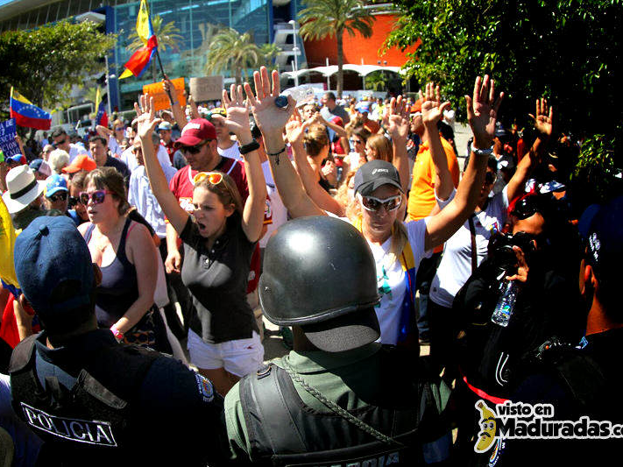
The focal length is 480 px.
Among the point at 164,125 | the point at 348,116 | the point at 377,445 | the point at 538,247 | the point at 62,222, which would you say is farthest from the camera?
the point at 348,116

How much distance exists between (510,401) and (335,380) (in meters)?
0.61

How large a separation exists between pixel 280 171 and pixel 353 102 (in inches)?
649

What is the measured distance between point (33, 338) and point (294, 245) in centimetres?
99

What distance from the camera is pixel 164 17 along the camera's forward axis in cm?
6586

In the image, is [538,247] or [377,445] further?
[538,247]

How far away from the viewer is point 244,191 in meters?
3.98

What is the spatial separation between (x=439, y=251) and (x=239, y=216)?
2186mm

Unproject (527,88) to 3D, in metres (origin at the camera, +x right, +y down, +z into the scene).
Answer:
(2.08, -1.40, 4.73)

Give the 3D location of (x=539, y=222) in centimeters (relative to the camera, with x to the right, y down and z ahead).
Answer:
(134, -7, 288)

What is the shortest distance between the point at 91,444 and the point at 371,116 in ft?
40.4

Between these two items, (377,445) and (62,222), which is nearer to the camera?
(377,445)

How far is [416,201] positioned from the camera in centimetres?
489

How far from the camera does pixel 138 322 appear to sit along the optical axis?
3.01 meters

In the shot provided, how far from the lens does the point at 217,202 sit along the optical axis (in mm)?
2949

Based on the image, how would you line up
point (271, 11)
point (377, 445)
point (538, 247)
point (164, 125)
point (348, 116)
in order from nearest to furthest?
point (377, 445)
point (538, 247)
point (164, 125)
point (348, 116)
point (271, 11)

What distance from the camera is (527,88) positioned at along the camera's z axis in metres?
4.73

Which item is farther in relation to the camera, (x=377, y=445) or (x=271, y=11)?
(x=271, y=11)

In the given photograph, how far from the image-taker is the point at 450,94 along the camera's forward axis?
6.05 meters

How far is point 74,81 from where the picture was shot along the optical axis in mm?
32521

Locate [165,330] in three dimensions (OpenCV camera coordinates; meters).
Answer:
(-1.00, 0.67, 3.28)

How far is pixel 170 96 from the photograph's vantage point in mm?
5735

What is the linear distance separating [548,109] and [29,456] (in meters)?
5.03
